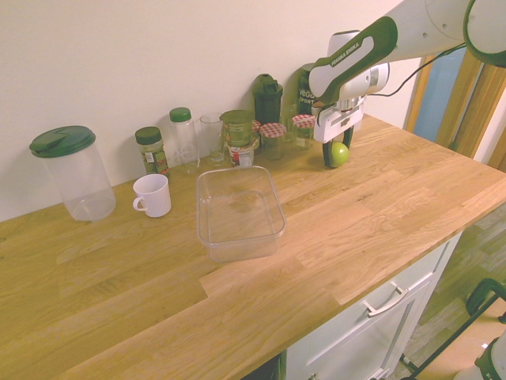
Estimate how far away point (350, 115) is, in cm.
85.5
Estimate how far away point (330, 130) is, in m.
0.81
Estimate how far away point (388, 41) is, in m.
0.49
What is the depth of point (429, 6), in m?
0.44
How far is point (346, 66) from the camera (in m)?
0.58
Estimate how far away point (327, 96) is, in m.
0.66
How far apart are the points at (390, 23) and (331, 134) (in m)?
0.35
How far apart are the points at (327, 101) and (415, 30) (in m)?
0.22
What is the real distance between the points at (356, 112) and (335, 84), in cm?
27.7
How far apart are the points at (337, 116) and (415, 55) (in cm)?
30.7
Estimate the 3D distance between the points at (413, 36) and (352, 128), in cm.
43.2
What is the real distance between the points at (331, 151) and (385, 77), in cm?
24.6
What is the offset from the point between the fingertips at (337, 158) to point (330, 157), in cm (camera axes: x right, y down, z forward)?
-3.4, 0.3, -5.3
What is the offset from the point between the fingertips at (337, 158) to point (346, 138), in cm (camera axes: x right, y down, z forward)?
2.5, -5.7, -1.0
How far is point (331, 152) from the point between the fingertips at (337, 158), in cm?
6.9
